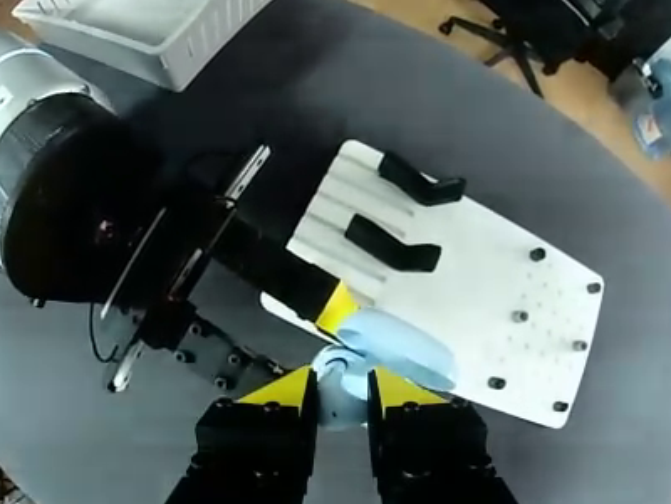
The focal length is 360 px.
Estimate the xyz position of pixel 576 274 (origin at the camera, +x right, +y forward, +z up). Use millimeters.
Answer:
(233, 289, -24)

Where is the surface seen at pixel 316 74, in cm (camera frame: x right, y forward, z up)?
(-2.1, 32.1, 17.5)

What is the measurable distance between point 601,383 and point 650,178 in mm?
1784

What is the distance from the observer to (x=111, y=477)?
0.214 meters

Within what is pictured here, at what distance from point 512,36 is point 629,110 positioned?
0.875 meters

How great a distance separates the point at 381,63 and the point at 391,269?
21.9cm

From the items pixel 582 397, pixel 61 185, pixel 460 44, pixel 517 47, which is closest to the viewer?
pixel 61 185

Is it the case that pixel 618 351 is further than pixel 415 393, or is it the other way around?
pixel 618 351

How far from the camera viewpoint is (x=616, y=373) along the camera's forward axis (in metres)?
0.275

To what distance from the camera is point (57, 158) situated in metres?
0.072

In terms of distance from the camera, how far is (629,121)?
4.428 ft

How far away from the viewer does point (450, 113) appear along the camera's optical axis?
0.324m

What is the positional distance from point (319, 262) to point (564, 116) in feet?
1.135

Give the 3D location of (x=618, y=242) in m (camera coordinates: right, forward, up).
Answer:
(0.320, 0.310, 0.008)

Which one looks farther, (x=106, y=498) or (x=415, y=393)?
(x=106, y=498)

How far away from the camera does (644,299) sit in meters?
0.298

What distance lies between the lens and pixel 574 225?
30.8 centimetres

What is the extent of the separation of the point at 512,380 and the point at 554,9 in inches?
56.95

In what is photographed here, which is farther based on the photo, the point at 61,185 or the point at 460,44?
the point at 460,44

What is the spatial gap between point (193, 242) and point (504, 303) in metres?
0.248

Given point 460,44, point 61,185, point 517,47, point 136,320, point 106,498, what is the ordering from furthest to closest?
point 460,44 > point 517,47 > point 106,498 > point 136,320 > point 61,185

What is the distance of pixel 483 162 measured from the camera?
1.029ft

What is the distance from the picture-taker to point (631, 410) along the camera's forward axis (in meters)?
0.267
